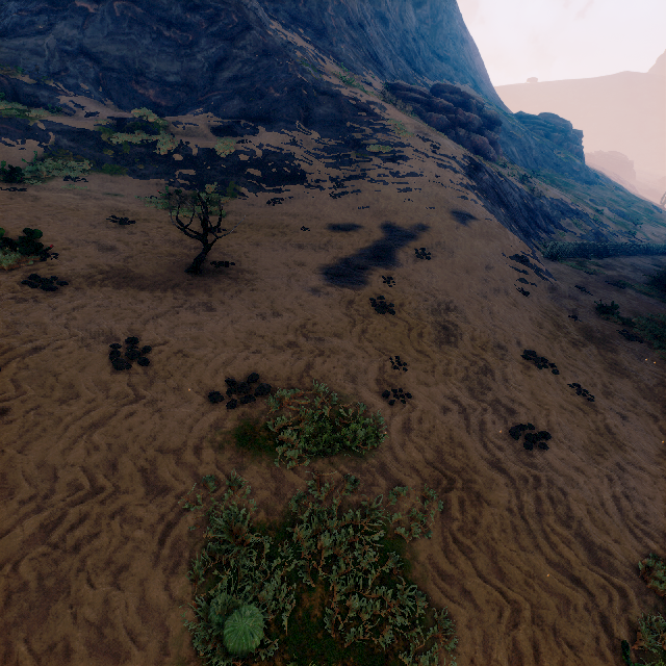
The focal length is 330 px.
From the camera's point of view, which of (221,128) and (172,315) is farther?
(221,128)

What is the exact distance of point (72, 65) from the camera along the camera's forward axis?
18.7 m

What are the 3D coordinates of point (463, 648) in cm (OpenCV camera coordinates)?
(115, 279, 294)

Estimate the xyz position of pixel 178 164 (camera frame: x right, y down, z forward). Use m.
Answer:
(-7.32, -7.96, 15.77)

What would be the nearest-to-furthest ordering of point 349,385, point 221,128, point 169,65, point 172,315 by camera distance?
point 349,385 → point 172,315 → point 221,128 → point 169,65

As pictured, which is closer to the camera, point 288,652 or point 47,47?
point 288,652

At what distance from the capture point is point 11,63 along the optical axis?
17750 mm

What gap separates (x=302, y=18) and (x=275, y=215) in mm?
26482

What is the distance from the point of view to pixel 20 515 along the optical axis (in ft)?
10.4

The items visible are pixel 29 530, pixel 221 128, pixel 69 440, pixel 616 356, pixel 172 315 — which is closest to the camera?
pixel 29 530

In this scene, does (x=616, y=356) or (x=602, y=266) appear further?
(x=602, y=266)

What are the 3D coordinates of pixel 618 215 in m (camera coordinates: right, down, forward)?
(36.97, -15.15, 43.09)

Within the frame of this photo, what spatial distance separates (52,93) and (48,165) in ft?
23.3

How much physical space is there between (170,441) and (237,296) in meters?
4.32

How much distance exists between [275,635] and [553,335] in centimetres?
989

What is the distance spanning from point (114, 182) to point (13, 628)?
16109mm

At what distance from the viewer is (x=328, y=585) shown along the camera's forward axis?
3.16 m

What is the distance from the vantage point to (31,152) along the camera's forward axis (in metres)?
14.3

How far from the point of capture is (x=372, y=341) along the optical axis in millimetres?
7234

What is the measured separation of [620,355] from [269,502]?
35.2 feet

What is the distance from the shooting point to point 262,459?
417 centimetres

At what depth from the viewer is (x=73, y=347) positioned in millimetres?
5250

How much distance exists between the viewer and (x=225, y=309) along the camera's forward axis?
23.5 feet
